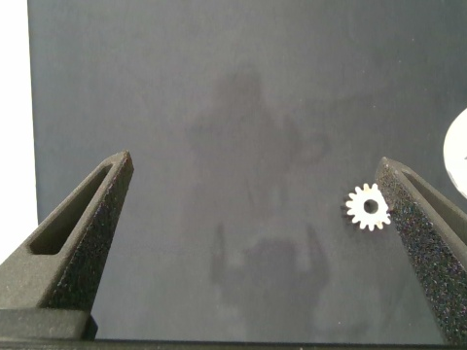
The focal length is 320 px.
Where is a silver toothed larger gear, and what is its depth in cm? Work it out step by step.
Location: (368, 208)
Edges: (356, 187), (375, 226)
Size in pixels = √((375 - 356)² + (226 - 187)²) = 43 px
Physical size ≈ 4.7 cm
Depth = focal length × physical size / size in pixels = 320 × 4.7 / 43 = 35.0 cm
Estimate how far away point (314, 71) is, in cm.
40.5
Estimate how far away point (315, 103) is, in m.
0.398
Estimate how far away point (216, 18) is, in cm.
43.6
